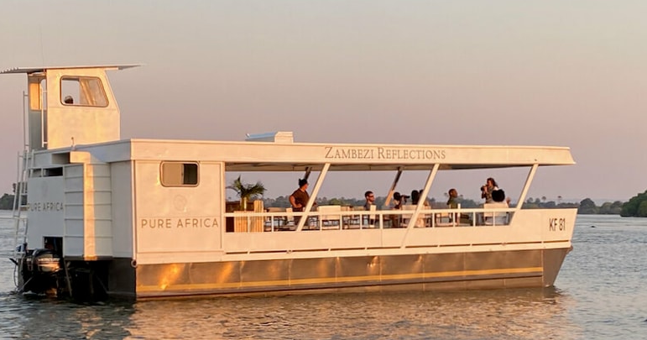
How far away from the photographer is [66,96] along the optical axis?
27.4 m

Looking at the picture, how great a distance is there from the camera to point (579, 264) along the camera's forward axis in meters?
47.3

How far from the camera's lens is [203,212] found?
81.1ft

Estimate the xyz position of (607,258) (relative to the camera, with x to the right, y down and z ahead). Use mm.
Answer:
(13679, 4279, 53301)

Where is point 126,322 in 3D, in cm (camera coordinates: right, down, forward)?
(-400, 310, 2189)

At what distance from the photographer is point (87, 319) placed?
22524 millimetres

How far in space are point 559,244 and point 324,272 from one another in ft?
24.9

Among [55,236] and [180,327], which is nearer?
[180,327]

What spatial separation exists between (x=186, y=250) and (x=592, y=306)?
10695mm

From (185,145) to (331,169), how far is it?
21.8ft

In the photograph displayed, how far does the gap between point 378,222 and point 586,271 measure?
16802 millimetres

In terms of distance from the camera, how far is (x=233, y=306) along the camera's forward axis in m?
24.3

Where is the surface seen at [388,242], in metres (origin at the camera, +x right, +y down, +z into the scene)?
(1.63, 1.80, 27.30)

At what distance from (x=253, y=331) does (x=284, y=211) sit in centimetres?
572

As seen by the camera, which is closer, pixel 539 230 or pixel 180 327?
pixel 180 327

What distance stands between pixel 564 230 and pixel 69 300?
13.6 metres

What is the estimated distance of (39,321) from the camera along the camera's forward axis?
2273 centimetres

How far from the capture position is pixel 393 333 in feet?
69.4

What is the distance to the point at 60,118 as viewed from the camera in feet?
88.8

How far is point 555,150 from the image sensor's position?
98.7 ft

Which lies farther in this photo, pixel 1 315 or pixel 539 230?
pixel 539 230
